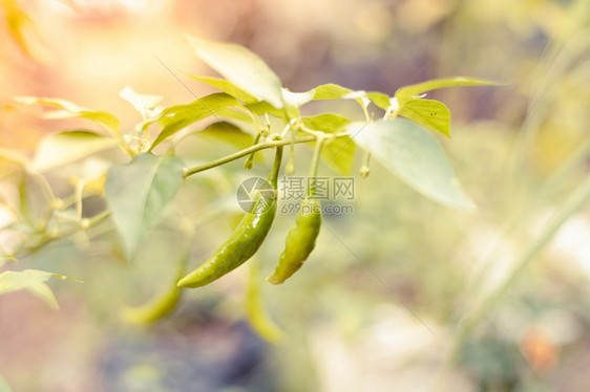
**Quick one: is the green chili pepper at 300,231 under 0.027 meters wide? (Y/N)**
Y

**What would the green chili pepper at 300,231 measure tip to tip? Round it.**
approximately 0.07 meters

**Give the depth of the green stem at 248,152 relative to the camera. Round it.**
approximately 0.31 meters

